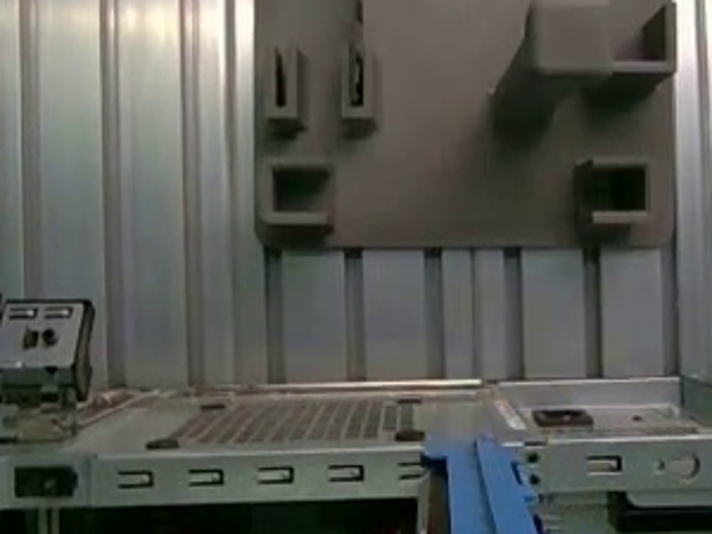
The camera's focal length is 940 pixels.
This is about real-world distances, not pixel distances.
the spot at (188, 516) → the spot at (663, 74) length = 28.1 centimeters
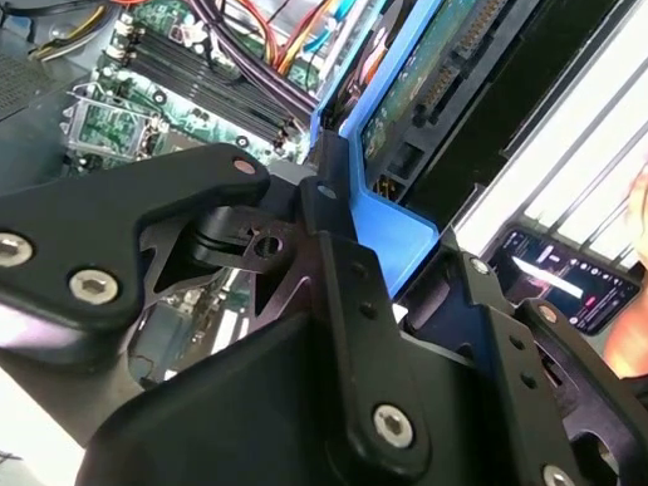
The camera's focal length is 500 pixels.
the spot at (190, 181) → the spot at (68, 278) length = 3.4 centimeters
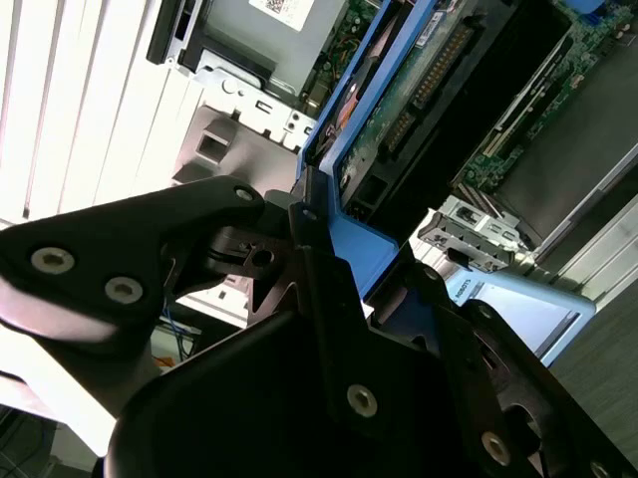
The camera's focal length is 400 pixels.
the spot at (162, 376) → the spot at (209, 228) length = 4.2 centimeters
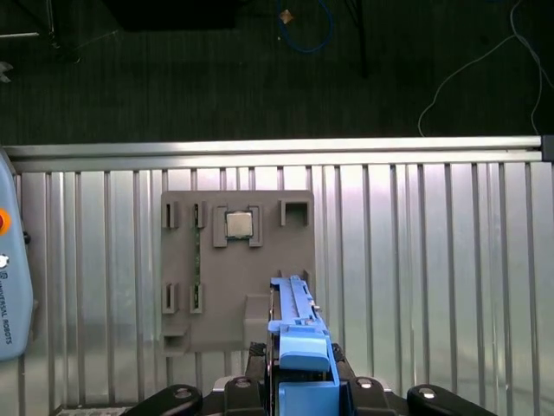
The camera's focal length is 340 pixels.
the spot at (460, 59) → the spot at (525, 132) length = 38.8 centimeters
